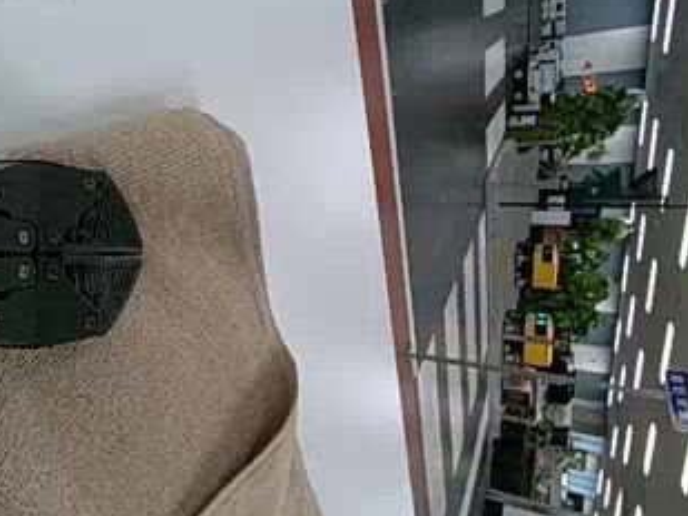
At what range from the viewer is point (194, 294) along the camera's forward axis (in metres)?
0.199

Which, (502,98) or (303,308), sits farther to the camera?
(502,98)

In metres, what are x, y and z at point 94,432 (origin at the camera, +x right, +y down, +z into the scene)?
(-0.088, 0.062, 0.162)

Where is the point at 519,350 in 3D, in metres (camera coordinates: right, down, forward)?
(2.780, 1.477, 7.984)

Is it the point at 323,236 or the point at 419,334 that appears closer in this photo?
the point at 323,236

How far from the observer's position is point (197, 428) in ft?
0.673

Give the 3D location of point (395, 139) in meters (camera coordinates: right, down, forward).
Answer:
(0.321, -0.767, 3.143)

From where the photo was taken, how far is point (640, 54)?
11847 mm

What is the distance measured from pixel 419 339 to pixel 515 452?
20.085 feet

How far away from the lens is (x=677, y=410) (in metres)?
2.832

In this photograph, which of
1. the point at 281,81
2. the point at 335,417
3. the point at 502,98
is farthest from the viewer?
the point at 502,98

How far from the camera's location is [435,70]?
395.6 centimetres

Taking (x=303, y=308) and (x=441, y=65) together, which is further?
(x=441, y=65)

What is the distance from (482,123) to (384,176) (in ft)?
11.819

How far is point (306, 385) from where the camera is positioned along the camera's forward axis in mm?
375

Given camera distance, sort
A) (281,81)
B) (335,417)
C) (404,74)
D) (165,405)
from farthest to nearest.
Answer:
(404,74) → (335,417) → (281,81) → (165,405)

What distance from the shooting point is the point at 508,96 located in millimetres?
8310

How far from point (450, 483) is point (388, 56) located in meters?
4.530

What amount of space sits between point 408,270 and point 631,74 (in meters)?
11.416

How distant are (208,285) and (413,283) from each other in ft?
11.654

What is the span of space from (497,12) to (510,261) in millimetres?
4251

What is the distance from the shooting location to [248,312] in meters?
0.229

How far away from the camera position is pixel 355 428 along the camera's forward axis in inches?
18.52
